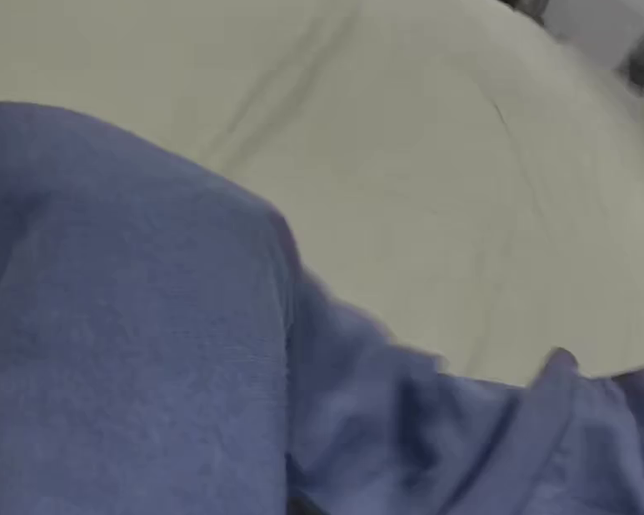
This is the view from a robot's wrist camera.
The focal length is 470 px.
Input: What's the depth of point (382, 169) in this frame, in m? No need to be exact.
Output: 0.34 metres.
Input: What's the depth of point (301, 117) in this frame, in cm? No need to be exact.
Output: 33 centimetres.
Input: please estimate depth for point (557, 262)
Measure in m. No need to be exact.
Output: 0.37 metres.
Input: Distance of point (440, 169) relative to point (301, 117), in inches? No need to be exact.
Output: 5 inches.
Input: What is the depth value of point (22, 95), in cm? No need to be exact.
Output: 24 centimetres.
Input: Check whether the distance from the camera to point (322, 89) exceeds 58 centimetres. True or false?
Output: False.
